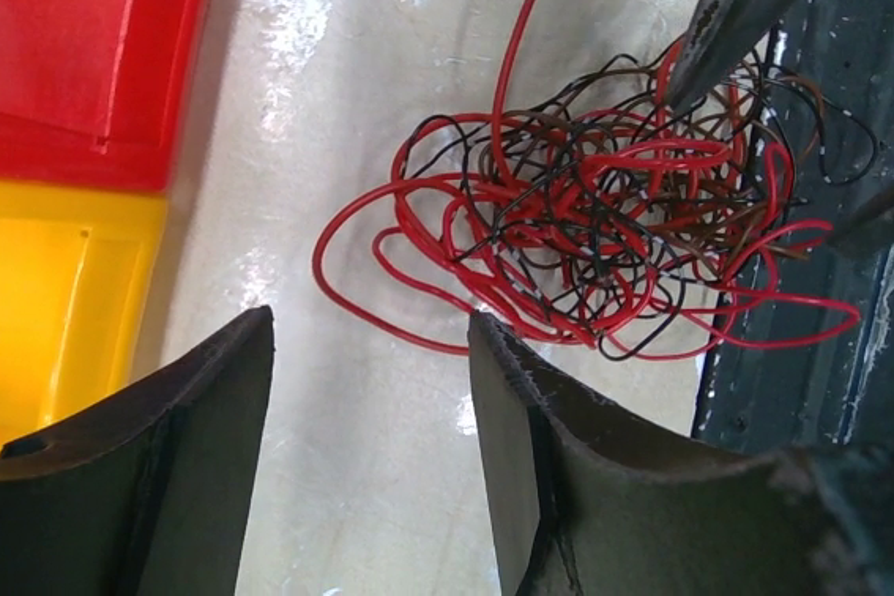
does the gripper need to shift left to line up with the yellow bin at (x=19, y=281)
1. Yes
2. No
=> 1
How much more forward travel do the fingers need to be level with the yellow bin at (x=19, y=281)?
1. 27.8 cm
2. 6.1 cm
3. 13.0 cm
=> 2
